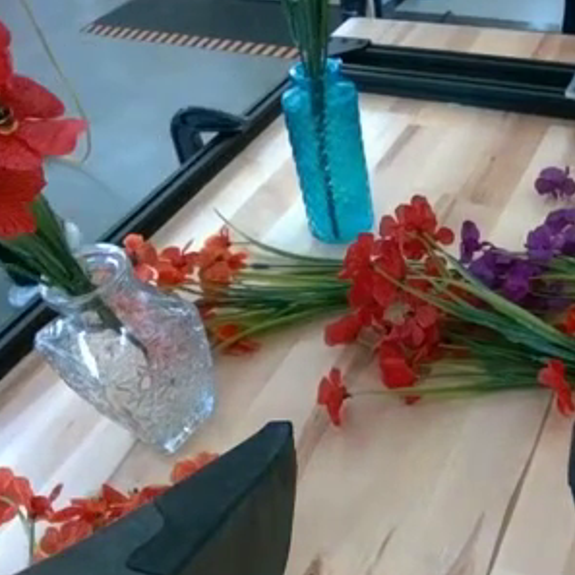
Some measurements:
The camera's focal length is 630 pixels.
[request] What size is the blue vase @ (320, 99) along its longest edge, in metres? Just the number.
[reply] 0.125
